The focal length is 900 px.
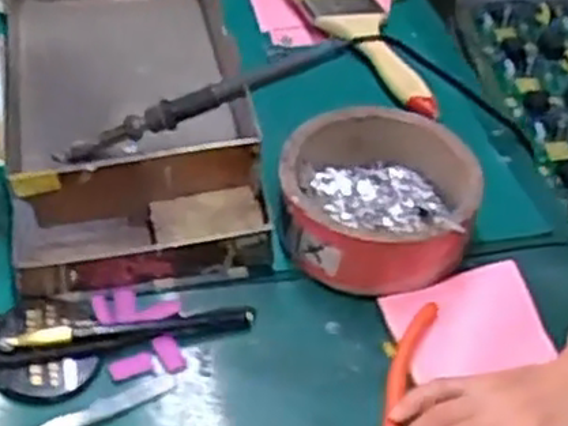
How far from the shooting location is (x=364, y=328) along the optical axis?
1.833 feet

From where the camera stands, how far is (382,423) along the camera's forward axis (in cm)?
51.0

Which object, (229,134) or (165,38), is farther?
(165,38)

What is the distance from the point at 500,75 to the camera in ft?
3.982

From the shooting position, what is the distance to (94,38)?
735mm

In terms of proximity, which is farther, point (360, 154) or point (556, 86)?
point (556, 86)

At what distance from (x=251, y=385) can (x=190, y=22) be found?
0.357 meters

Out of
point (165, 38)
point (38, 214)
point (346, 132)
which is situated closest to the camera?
point (38, 214)

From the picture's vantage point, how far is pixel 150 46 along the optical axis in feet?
2.404

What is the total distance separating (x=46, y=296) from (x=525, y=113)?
790mm

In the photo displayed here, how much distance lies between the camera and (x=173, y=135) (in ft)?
2.036

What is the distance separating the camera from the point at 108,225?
576mm

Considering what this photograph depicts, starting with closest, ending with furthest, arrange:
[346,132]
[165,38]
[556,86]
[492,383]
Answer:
[492,383]
[346,132]
[165,38]
[556,86]

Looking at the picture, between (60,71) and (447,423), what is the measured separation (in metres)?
0.395

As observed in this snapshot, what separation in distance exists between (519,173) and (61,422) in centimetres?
37.5

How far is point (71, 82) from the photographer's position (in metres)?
0.681

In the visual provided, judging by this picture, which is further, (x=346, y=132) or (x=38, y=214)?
(x=346, y=132)

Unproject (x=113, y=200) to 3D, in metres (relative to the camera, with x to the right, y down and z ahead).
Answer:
(-0.108, -0.008, 0.565)

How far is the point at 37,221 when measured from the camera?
1.829 feet

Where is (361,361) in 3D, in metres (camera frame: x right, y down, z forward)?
(0.045, 0.087, 0.540)

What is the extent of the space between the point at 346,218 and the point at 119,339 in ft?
0.568

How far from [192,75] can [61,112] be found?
0.357 feet

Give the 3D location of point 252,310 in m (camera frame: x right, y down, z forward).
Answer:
(-0.020, 0.060, 0.554)
